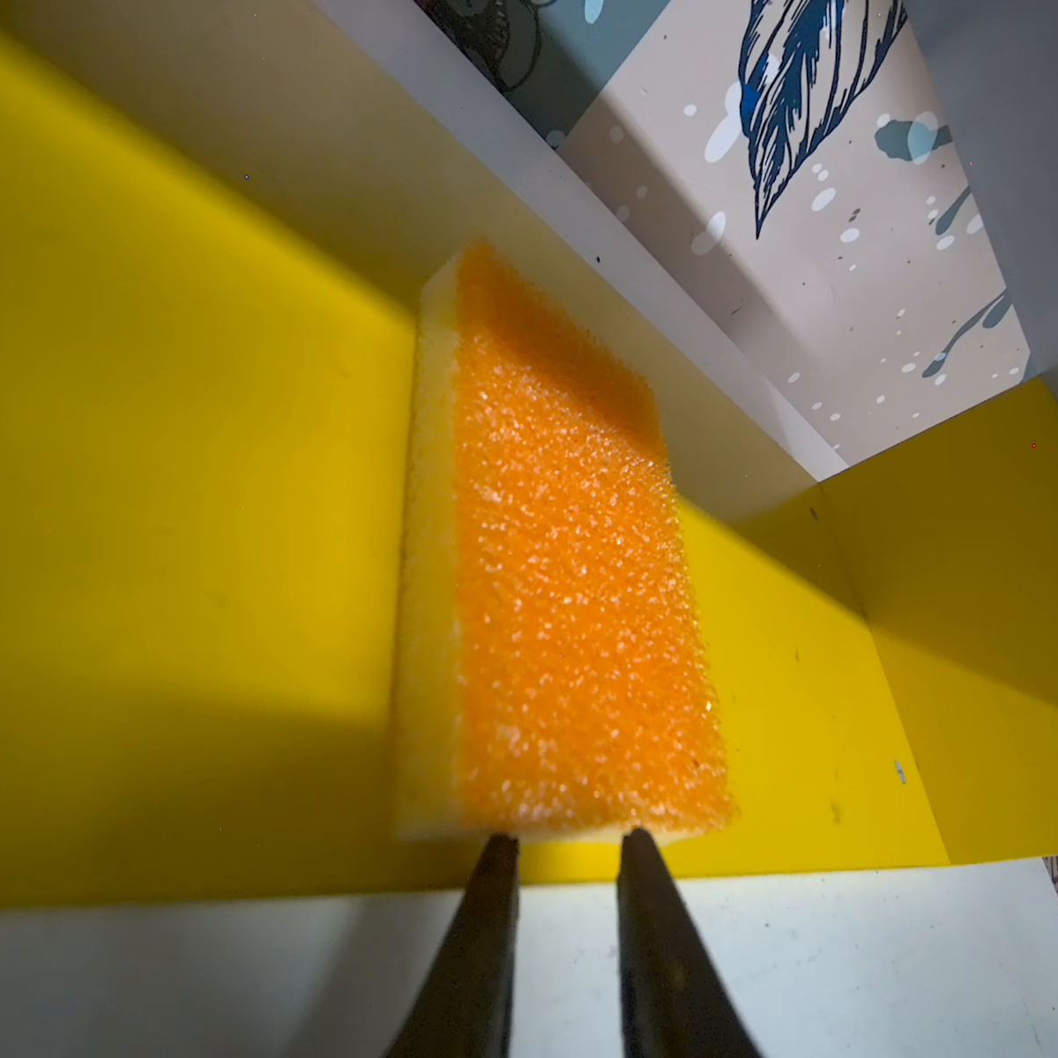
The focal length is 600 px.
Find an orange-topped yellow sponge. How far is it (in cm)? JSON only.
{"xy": [555, 703], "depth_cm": 9.8}
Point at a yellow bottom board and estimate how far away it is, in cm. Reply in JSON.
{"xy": [68, 398], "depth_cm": 8.0}
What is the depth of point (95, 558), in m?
0.08
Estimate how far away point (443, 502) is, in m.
0.10
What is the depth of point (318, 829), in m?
0.08
